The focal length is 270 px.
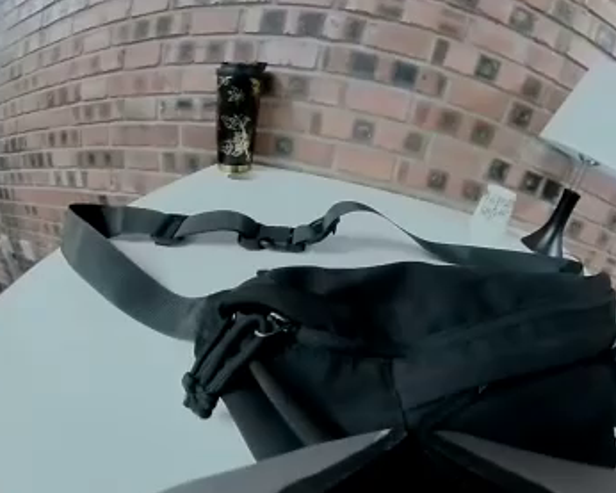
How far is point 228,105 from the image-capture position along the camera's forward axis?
484 mm

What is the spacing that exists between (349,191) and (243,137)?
0.221 meters

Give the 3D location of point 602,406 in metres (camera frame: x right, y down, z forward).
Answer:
(0.168, 0.091, 0.075)

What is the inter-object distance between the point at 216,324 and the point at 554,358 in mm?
190

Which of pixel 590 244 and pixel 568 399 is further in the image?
pixel 590 244

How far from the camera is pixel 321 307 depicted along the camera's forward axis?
146 millimetres

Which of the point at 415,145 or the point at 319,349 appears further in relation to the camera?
the point at 415,145

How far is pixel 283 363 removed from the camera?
124 millimetres

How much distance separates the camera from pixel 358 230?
35.8 centimetres

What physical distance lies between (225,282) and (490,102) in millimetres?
539

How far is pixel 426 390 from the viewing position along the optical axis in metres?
0.102

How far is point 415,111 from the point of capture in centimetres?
47.6

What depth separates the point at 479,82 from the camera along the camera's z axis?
41.2cm

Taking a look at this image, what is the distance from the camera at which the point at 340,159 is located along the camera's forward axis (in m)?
0.561

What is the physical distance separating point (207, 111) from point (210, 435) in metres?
0.627

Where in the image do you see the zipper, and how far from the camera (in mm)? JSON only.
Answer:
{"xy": [492, 383], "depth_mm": 93}

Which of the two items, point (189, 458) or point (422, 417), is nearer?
point (422, 417)

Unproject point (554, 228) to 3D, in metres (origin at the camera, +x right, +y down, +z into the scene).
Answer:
(0.450, -0.058, 0.369)
